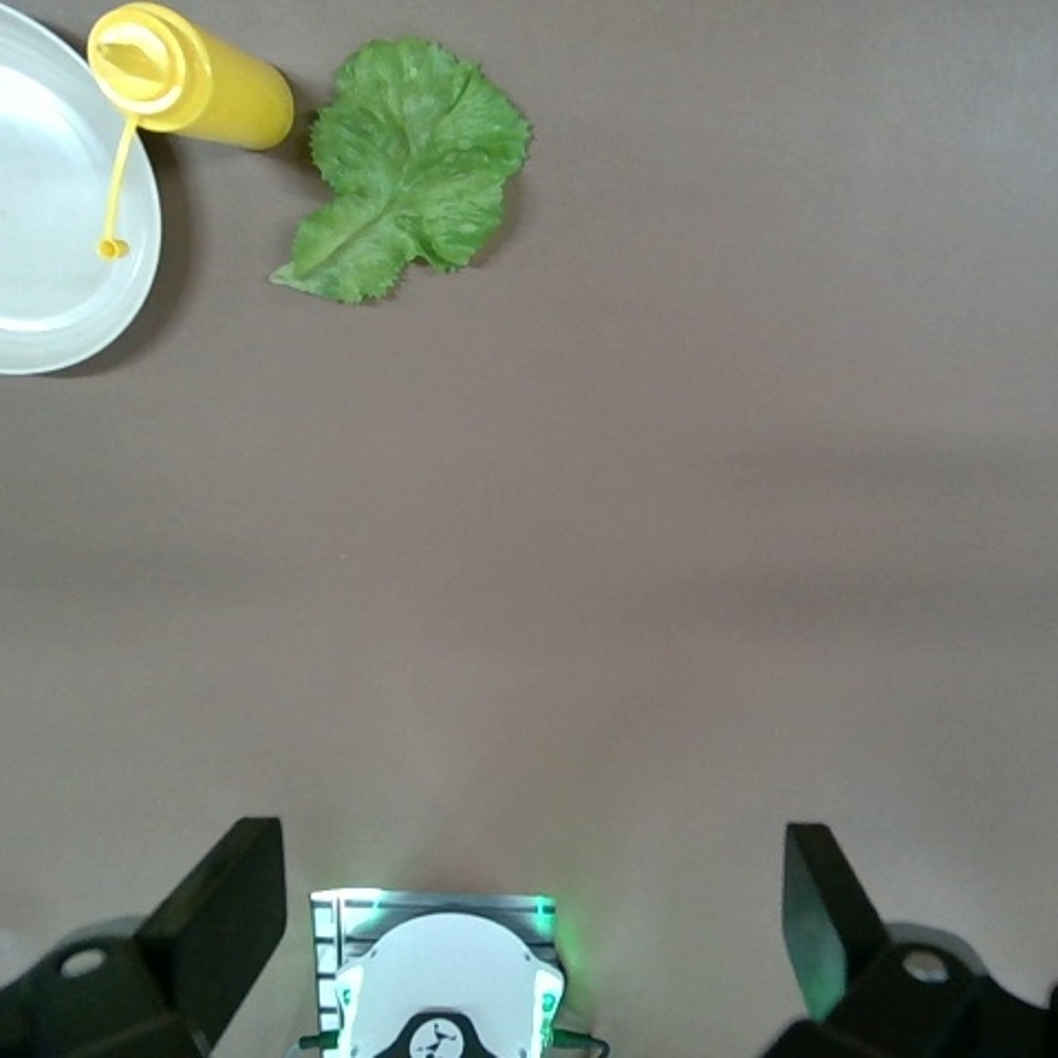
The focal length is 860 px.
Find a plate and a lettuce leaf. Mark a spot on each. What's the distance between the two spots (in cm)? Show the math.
Plate: pixel (3, 126), depth ~ 47.4 cm
Lettuce leaf: pixel (419, 142), depth ~ 47.9 cm
Gap in the image plane ~ 23.3 cm
Depth gap = 47.9 - 47.4 = 0.5 cm
Straight-line distance = sqrt(gap in the image plane**2 + depth gap**2) = sqrt(23.3**2 + 0.5**2) = 23.3 cm
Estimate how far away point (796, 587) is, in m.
0.60
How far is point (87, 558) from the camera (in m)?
0.57
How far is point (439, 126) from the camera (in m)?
0.48
